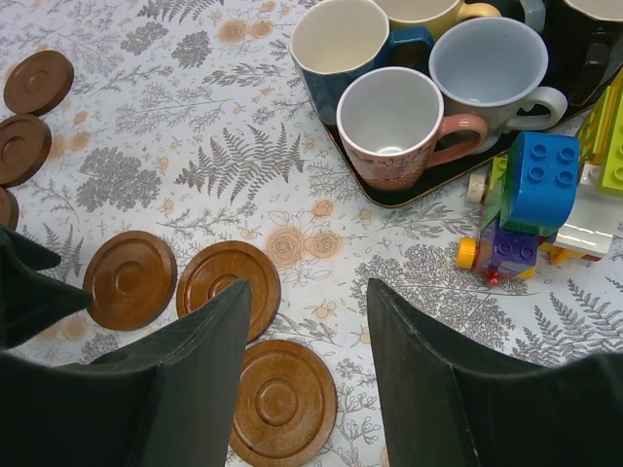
Left or right: which direction should I push the dark tray at (435, 177) to close its gap with the photo's centre line?
Answer: left
Suppose the dark tray at (435, 177) gets nudged to the right in the picture; would it end up more centred?
Answer: no
